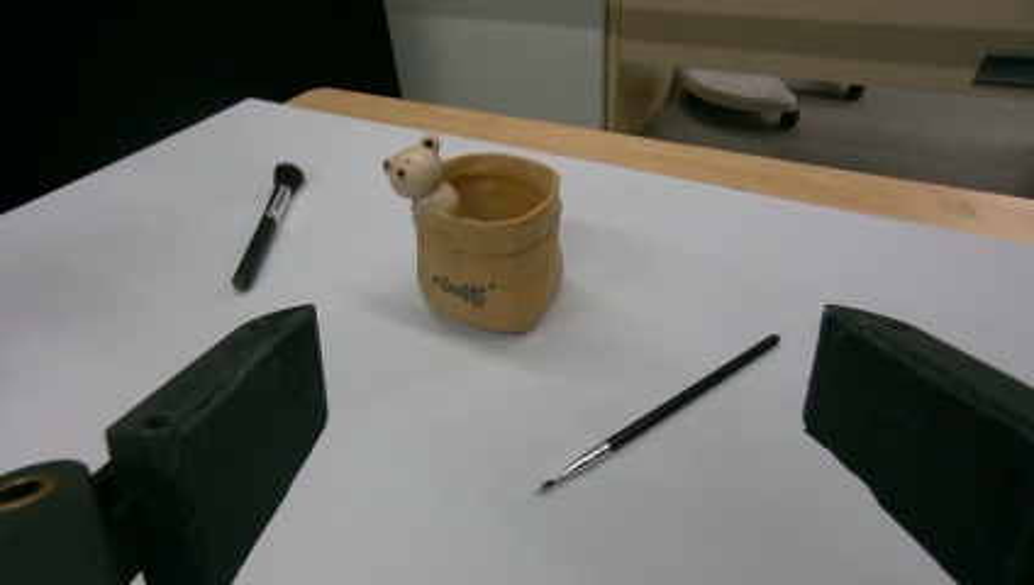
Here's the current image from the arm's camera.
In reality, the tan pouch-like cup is 7.3 cm wide.
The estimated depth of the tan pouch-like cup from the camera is 26.3 cm.
